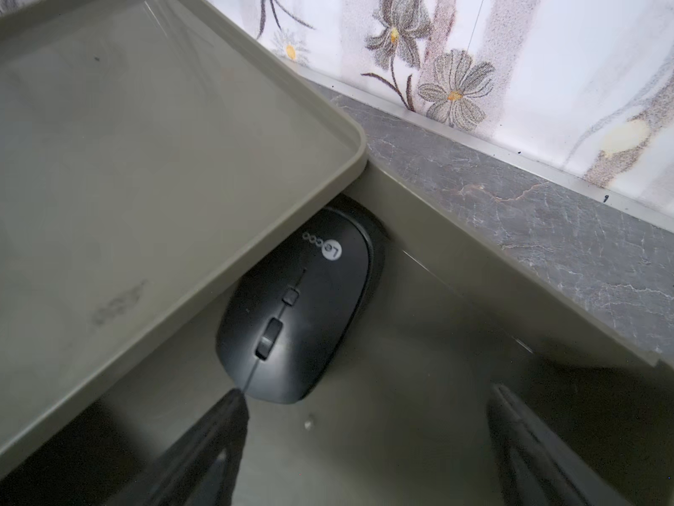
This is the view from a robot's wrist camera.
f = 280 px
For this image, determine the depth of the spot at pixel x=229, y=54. 15.1 centimetres.
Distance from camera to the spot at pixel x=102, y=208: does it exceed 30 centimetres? No.
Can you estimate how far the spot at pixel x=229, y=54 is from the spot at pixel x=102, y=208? 9.3 centimetres.
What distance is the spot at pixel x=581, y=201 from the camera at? 32.7 centimetres.
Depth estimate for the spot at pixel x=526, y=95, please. 32.2 centimetres.
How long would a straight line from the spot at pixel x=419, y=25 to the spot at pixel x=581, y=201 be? 28.6 centimetres.
